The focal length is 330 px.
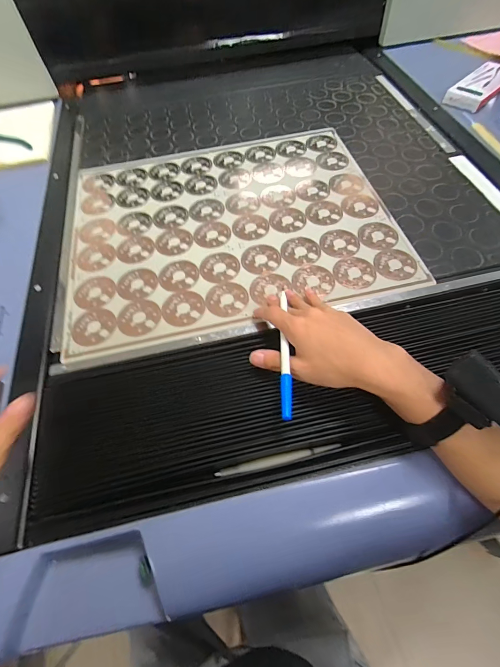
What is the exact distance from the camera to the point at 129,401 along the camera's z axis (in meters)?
0.382

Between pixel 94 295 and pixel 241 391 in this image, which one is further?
pixel 94 295

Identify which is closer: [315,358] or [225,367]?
[315,358]

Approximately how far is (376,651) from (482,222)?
50.12 inches

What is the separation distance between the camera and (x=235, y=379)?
0.395 metres

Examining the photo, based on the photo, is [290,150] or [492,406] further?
[290,150]

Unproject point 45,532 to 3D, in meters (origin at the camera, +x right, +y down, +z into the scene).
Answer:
(-0.196, 0.191, 0.318)

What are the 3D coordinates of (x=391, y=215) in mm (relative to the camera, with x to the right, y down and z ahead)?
(220, -184, 515)

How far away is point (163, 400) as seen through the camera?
385mm

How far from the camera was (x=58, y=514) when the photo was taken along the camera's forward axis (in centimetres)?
32.2

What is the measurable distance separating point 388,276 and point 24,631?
0.546m

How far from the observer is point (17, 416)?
11.45 inches

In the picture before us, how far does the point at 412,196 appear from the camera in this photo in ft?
1.762

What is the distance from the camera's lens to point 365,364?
12.27 inches

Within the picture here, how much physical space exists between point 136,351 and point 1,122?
68.5 cm

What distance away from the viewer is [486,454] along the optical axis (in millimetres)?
283

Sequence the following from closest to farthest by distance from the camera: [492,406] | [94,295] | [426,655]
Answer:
[492,406], [94,295], [426,655]

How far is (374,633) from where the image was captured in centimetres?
104.6

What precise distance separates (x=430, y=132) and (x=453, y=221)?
0.247 metres

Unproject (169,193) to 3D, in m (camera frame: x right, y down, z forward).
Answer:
(-0.140, -0.242, 0.574)

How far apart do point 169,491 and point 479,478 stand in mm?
293

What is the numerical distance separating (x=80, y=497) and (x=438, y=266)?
521mm

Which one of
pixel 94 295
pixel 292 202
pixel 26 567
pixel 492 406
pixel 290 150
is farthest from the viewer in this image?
pixel 290 150
